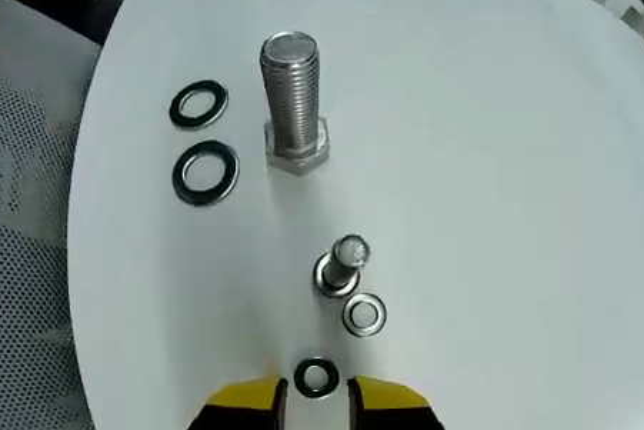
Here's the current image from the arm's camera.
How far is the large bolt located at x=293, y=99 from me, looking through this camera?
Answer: 3.7 in
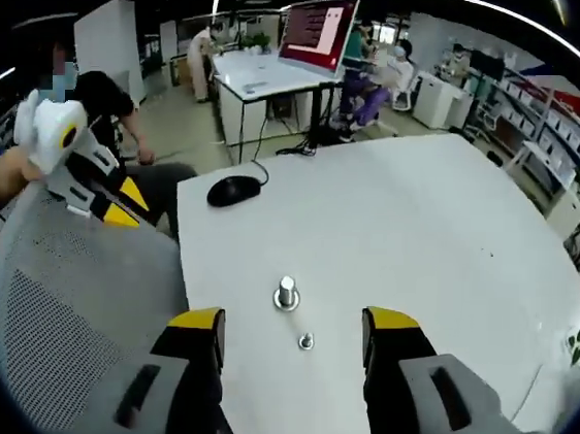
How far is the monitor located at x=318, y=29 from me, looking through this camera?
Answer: 17.0 in
